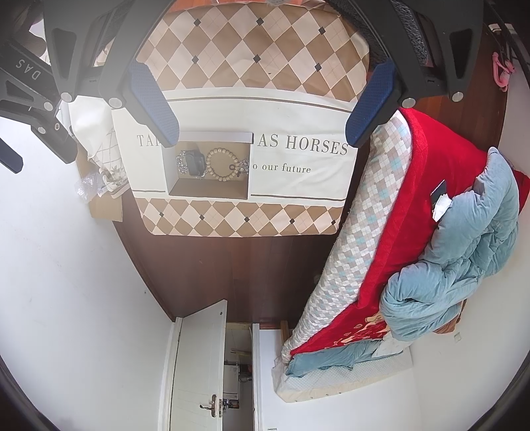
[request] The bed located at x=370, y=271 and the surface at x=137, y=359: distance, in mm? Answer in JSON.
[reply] {"answer_mm": 1664}
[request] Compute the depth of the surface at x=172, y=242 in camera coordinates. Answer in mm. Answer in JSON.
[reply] {"answer_mm": 1213}
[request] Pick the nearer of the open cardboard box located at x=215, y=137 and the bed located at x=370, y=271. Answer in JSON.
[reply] {"answer": "open cardboard box"}
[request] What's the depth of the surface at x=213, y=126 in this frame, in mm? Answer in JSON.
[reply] {"answer_mm": 389}
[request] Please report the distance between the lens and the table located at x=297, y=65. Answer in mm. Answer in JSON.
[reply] {"answer_mm": 320}
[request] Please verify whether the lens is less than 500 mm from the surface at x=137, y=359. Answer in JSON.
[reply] {"answer": false}
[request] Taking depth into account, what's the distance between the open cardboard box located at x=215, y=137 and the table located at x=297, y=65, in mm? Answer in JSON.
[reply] {"answer_mm": 214}
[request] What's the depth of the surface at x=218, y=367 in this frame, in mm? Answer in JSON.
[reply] {"answer_mm": 1113}
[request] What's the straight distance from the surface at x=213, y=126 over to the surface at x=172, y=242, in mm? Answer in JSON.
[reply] {"answer_mm": 1037}
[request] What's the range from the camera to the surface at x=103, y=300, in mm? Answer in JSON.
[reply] {"answer_mm": 812}
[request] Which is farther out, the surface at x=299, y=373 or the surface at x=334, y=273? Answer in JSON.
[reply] {"answer": "surface at x=299, y=373"}
